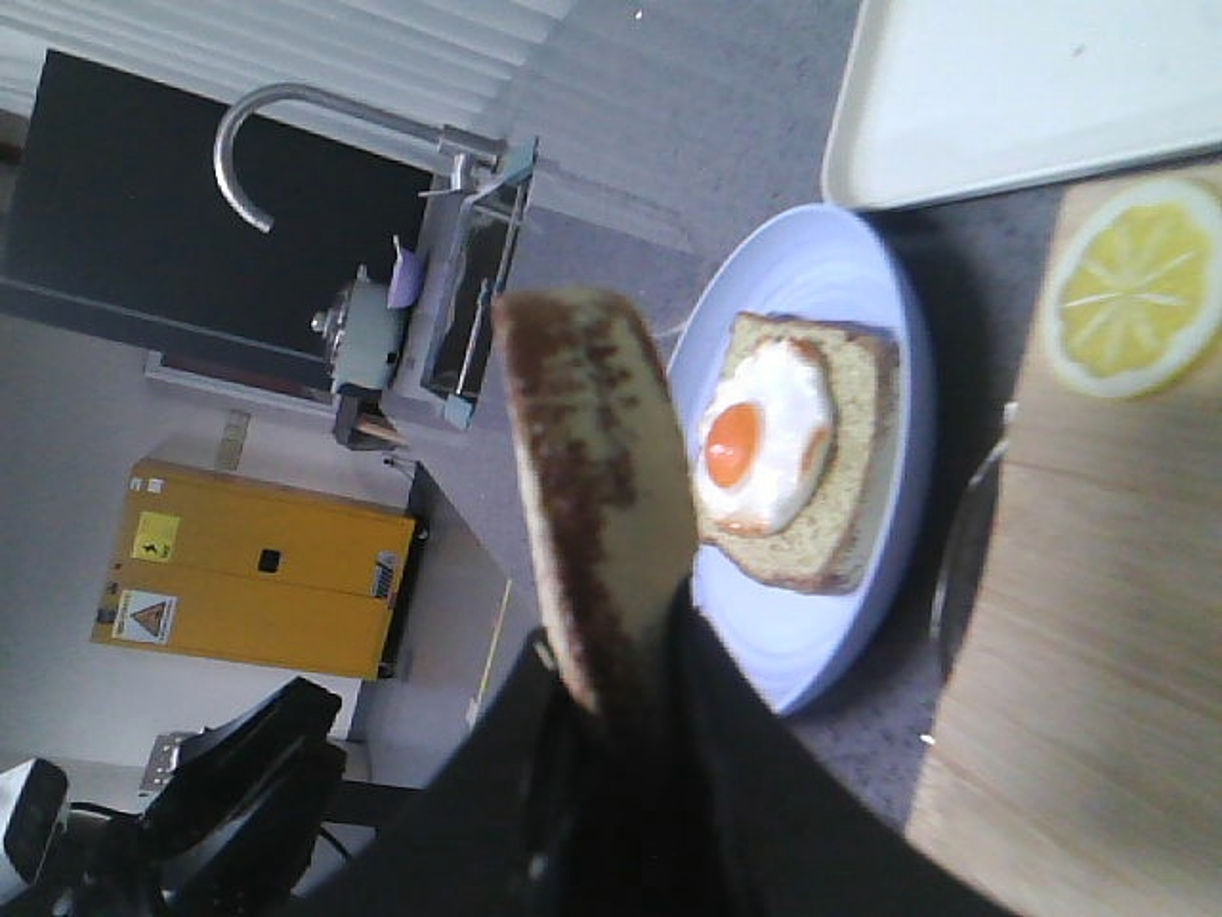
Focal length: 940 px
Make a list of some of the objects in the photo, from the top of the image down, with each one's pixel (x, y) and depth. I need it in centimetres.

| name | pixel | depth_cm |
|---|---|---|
| white tray | [940, 100] | 37.8 |
| metal faucet | [463, 146] | 139.2 |
| light blue plate | [821, 262] | 41.0 |
| lemon slice | [1135, 297] | 24.6 |
| fried egg | [766, 428] | 37.6 |
| bread slice | [610, 514] | 10.4 |
| bread slice | [825, 549] | 33.9 |
| wooden cutting board | [1074, 767] | 23.4 |

